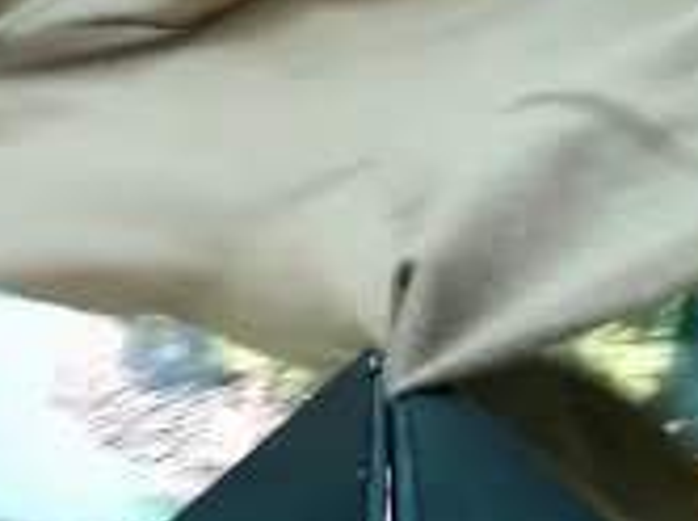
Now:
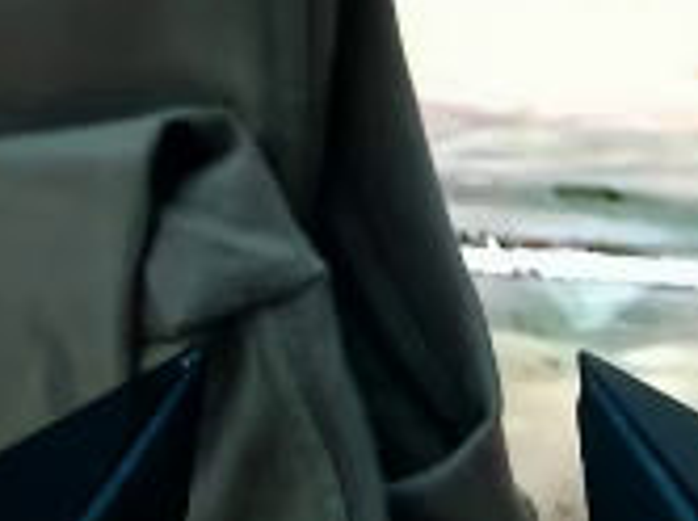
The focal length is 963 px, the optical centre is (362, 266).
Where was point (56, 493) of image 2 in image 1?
on the gripper
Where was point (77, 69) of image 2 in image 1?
out of view
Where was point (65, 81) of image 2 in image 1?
out of view
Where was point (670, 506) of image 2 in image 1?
on the gripper
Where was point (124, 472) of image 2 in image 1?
on the gripper
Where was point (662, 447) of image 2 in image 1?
on the gripper
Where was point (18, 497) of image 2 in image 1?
on the gripper
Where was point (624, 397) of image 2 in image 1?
on the gripper
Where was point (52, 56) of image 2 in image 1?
out of view
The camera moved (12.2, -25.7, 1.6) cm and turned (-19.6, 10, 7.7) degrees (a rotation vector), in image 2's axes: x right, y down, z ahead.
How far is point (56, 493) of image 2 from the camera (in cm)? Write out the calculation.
Match in image 1: it moves with the camera, so can't triangulate
Estimated depth ≈ 11.2 cm
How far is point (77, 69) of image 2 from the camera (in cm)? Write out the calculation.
Match in image 1: out of view, so can't triangulate
Estimated depth ≈ 19.9 cm
